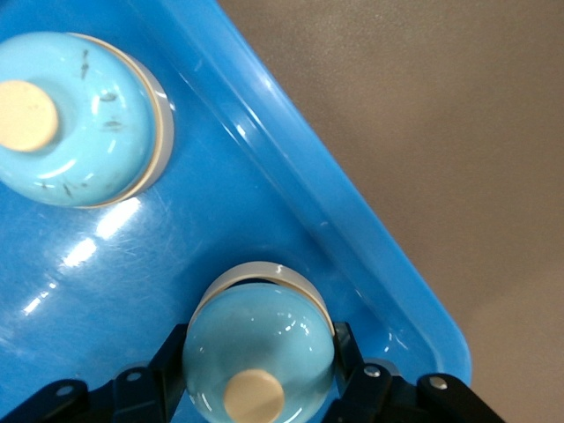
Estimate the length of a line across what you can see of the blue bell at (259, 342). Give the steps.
True size ≈ 5.4 cm
Edge pixels: (185, 342), (333, 342)
Apparent size = 333 − 185 = 148 px
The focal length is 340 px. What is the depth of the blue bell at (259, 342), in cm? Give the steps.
Depth = focal length × true size ÷ apparent size = 340 × 5.4 ÷ 148 = 12.4 cm
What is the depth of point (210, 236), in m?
0.15
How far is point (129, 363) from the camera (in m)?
0.16
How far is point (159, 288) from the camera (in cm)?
15.7
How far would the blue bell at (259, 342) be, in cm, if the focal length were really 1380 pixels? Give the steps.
Depth = focal length × true size ÷ apparent size = 1380 × 5.4 ÷ 148 = 50.4 cm
